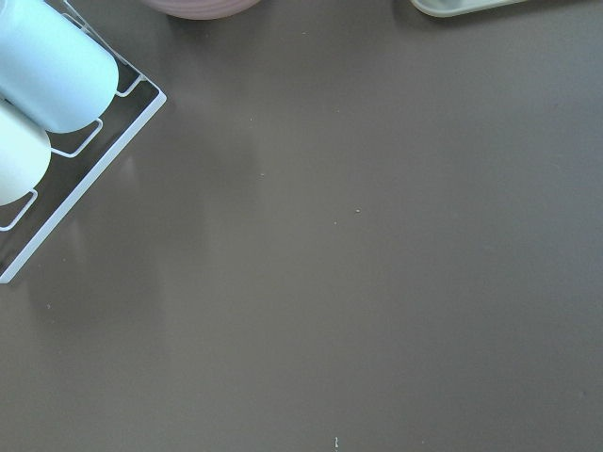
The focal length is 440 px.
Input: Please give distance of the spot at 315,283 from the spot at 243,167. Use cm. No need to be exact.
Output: 12 cm
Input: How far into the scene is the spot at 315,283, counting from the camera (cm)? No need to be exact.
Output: About 37 cm from the camera.
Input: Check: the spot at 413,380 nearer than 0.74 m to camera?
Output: yes
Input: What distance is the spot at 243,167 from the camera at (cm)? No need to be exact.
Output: 39 cm or so.
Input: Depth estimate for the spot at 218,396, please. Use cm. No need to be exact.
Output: The spot at 218,396 sits about 37 cm away.
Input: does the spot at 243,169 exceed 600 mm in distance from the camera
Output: no
